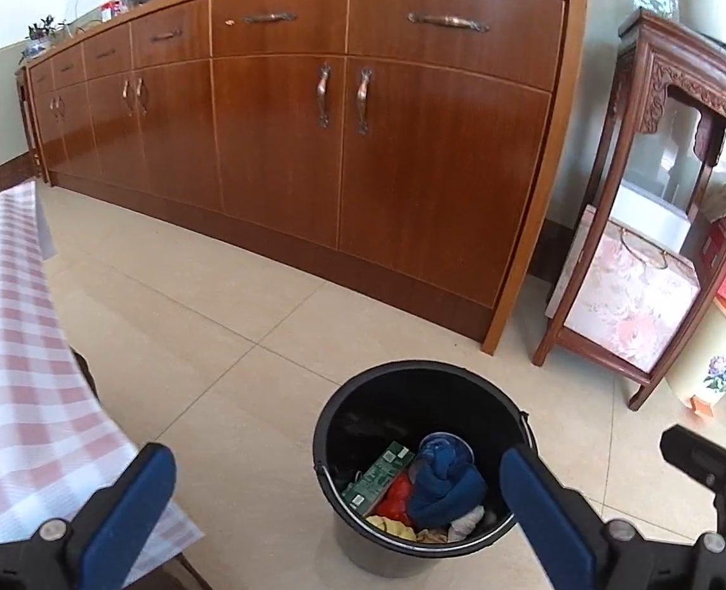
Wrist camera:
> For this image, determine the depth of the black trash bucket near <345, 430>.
Roughly 44.6 cm
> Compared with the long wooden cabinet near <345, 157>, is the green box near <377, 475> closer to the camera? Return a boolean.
True
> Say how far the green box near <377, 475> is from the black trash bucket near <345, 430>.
Roughly 10.4 cm
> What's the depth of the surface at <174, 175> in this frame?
Roughly 106.4 cm
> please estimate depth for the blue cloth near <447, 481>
Roughly 42.3 cm
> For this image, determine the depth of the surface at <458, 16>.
Roughly 51.9 cm
